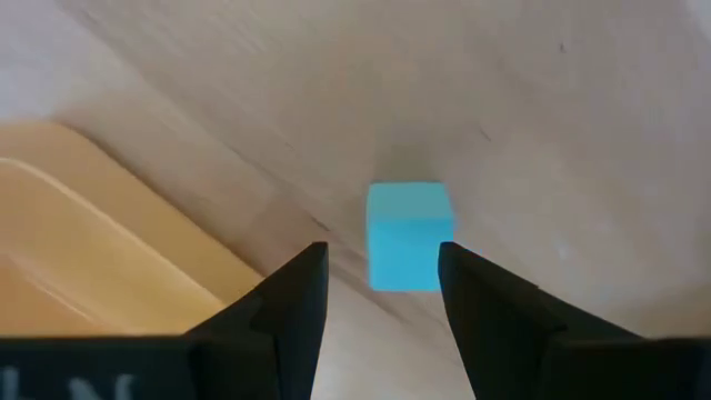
**Question:** Depth of the pale teal cube seen at (409, 236) from the viewer, in centimetres? No need to be exact.
**Answer:** Looking through the camera, the pale teal cube seen at (409, 236) is about 12 cm away.

**Question:** What is the range offset of the spot at (114, 299) behind the spot at (289, 82), in centimetres? No need to be exact.
**Answer:** The distance from the camera to the spot at (114, 299) minus the distance to the spot at (289, 82) comes out to 5 cm.

**Question:** Does the camera see the spot at (702, 125) at a greater distance than the yellow tray seen at (100, 256)? Yes or no?
**Answer:** no

**Question:** For this image, determine the depth of the spot at (673, 227). (Unit: centimetres) No need to be exact.
**Answer:** The camera depth at the spot at (673, 227) is 14 cm.

**Question:** Please tell me the depth of the spot at (86, 240) as seen from the camera. (Unit: centimetres) No need to be exact.
**Answer:** The spot at (86, 240) has a depth from the camera of 16 cm.

